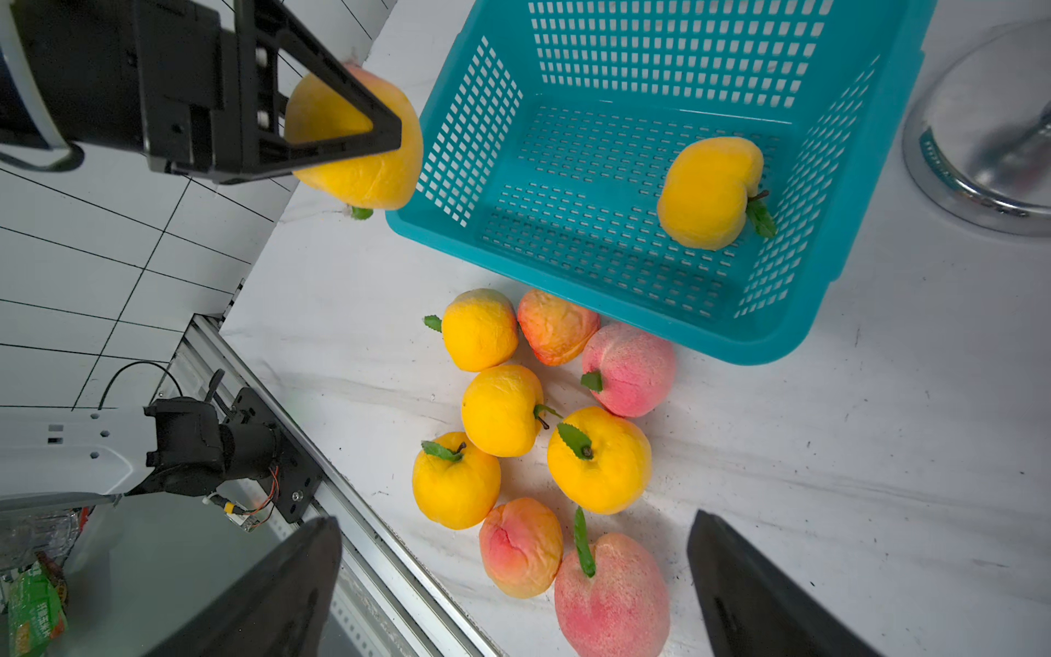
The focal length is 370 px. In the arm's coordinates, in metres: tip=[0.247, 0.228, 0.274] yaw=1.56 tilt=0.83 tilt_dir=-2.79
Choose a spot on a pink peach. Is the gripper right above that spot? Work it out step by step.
Pink peach: at (520, 537)
Spot straight below the gripper: (609, 483)
Gap right in the picture ≈ -0.071 m
Gap up in the picture ≈ -0.039 m
Picture right, in the arm's axes = (cos(yaw), sin(yaw)) = (cos(1.56), sin(1.56)) = (0.011, 1.000)
Picture up, in the arm's axes = (-sin(yaw), cos(yaw)) = (-1.000, 0.011)
Move = gap right × picture right + gap up × picture up = -0.071 × (0.011, 1.000) + (-0.039) × (-1.000, 0.011) = (0.038, -0.071) m
New position = tip + move = (0.247, 0.228) + (0.038, -0.071) = (0.285, 0.157) m
Distance to move = √(0.038² + (-0.071)²) = 0.081 m
Lined up (within 0.02 m)? 0.081 ≥ 0.02, so no
